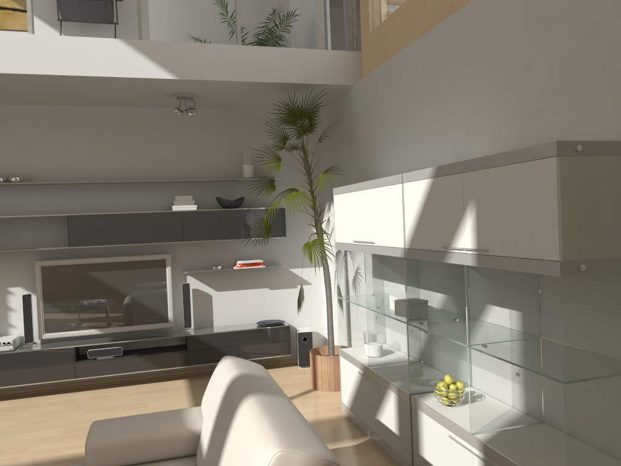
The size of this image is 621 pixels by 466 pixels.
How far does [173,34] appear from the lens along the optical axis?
647 centimetres

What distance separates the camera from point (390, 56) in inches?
167

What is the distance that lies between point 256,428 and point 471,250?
47.9 inches

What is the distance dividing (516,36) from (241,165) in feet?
11.3

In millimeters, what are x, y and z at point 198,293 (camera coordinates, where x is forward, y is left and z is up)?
(5500, 1144, -617)

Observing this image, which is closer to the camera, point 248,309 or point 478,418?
point 478,418

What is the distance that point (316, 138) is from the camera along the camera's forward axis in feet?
19.1

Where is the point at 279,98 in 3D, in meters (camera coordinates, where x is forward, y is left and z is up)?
(5.19, 0.30, 1.30)

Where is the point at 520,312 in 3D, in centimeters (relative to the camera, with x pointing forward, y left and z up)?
(254, -99, -37)

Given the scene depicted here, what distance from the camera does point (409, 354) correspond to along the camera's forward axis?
305 cm

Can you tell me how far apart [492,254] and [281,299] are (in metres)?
3.70

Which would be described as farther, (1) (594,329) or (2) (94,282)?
(2) (94,282)

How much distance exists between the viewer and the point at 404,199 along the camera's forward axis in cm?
301

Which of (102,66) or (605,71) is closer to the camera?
(605,71)

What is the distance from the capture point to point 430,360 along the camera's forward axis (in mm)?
3084

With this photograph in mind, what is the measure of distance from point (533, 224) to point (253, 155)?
3.99m

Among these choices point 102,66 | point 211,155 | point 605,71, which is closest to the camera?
point 605,71

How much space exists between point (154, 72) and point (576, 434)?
3813 mm

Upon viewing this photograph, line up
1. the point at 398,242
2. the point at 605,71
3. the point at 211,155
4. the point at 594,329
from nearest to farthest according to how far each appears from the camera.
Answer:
the point at 594,329
the point at 605,71
the point at 398,242
the point at 211,155

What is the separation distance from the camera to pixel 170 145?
5408 millimetres

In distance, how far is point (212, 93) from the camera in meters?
4.89

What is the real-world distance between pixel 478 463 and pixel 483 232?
105cm

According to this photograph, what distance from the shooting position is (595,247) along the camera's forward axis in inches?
75.3
